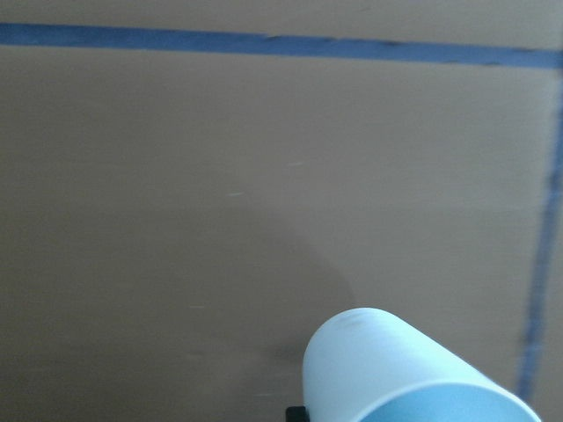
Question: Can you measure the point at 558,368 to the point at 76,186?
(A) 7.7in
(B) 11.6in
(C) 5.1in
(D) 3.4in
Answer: (B) 11.6in

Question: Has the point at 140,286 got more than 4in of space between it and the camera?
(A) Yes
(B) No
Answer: (A) Yes

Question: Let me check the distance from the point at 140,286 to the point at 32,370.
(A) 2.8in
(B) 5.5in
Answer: (A) 2.8in

